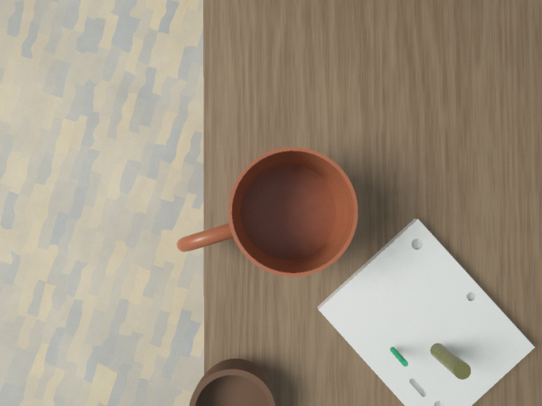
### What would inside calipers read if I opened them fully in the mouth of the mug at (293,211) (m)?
approx. 0.074 meters

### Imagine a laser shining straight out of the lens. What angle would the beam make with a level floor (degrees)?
approx. 89 degrees

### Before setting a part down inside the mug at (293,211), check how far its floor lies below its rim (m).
approx. 0.070 meters

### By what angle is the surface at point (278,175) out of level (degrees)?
approx. 0 degrees

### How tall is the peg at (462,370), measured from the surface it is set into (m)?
approx. 0.041 meters

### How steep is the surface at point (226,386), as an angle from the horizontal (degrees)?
approx. 0 degrees

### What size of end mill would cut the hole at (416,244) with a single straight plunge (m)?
approx. 0.008 meters

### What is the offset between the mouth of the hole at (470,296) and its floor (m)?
approx. 0.006 meters

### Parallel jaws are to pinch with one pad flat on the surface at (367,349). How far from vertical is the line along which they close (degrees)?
approx. 0 degrees

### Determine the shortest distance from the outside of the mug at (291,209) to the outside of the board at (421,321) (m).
approx. 0.030 meters

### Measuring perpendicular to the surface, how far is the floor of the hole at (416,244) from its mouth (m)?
approx. 0.007 meters

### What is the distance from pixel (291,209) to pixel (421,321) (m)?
approx. 0.129 meters

